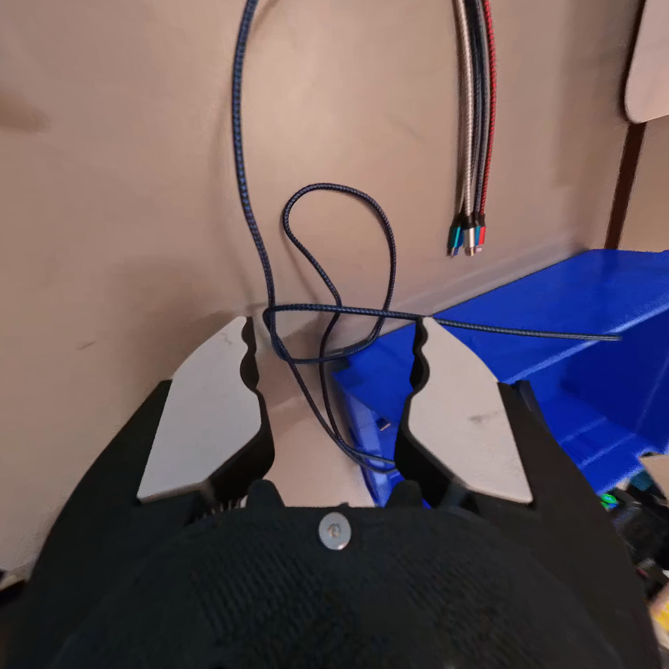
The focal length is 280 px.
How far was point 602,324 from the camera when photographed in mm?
163

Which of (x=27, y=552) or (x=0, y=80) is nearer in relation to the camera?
(x=0, y=80)

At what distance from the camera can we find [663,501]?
85.75 inches

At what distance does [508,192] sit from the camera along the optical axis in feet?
0.71

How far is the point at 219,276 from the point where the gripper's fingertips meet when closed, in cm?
8.3

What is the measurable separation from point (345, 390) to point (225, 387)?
0.11m

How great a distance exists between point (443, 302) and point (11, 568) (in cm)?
39.6

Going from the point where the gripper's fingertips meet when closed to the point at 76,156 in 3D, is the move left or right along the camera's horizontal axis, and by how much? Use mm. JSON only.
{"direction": "left", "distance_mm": 122}

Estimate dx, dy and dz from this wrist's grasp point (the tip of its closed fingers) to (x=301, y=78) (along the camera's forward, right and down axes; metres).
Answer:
(0.002, -0.017, -0.126)

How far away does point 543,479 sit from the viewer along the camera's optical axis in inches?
2.44

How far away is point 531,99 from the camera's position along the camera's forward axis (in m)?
0.19

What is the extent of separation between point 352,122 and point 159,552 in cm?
20.1

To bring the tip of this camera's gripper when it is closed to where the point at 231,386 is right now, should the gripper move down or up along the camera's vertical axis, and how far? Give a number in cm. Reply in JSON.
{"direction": "down", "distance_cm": 2.4}

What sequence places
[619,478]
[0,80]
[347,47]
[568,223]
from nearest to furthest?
[0,80]
[347,47]
[568,223]
[619,478]

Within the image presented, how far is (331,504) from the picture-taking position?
0.31 metres

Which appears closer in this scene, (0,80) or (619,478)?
(0,80)

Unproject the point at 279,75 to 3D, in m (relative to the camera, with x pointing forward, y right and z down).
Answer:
(0.144, -0.028, -0.133)

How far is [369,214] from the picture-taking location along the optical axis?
0.19 m

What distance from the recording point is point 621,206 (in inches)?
10.28

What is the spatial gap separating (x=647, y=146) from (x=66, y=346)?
1.520 ft

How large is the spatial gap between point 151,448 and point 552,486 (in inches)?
3.62

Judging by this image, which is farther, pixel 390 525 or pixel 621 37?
pixel 621 37

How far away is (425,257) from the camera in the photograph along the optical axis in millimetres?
217

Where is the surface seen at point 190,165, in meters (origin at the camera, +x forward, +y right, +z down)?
(0.147, -0.076, -0.089)

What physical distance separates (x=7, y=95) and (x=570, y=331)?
29.8cm

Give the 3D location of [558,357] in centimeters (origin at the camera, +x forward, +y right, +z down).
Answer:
(15.0, 12.0, 1.2)

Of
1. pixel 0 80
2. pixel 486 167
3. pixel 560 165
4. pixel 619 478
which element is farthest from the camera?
pixel 619 478
